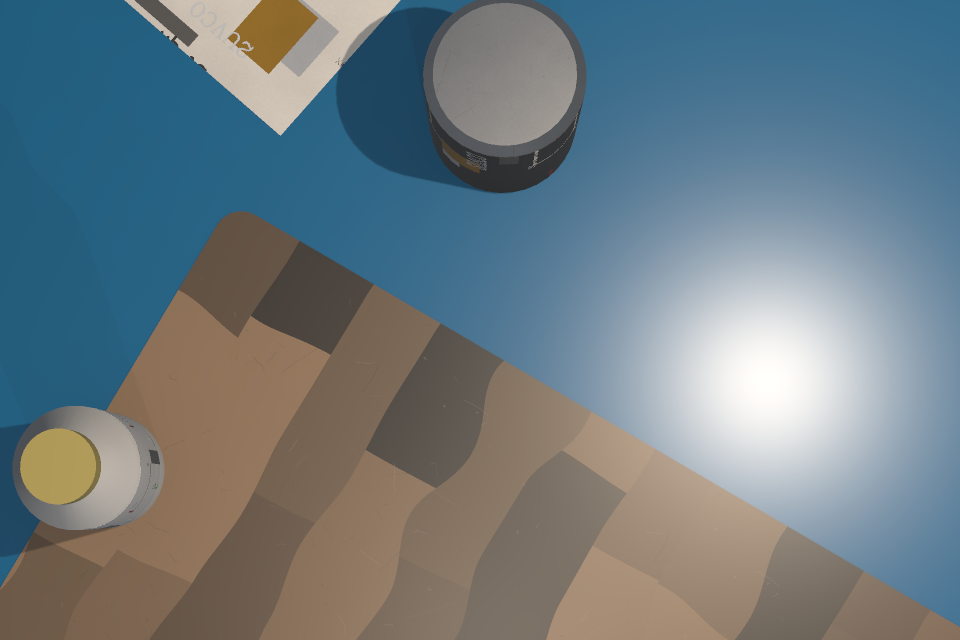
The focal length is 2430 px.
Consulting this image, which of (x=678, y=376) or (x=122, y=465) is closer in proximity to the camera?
(x=122, y=465)

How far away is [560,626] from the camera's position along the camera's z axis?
1079 millimetres

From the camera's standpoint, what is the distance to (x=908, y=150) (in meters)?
1.096

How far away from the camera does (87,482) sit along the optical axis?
3.145ft

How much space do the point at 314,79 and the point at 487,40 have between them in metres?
0.145

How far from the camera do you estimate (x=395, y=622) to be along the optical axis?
108.0cm

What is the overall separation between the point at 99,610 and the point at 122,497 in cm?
10.6

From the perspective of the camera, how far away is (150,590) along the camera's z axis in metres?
1.081

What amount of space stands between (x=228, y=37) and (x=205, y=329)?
5.23 inches

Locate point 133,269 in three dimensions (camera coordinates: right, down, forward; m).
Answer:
(-0.156, -0.023, 1.092)

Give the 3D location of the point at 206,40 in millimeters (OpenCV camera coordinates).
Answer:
(-124, -127, 1100)

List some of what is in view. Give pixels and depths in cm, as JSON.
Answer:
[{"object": "bottle", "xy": [87, 468], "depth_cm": 95.9}]

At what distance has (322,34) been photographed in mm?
1100

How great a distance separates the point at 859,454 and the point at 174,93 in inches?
13.71

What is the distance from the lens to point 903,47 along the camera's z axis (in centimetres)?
109.9

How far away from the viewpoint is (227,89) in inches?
43.23

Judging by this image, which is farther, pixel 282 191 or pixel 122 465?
pixel 282 191
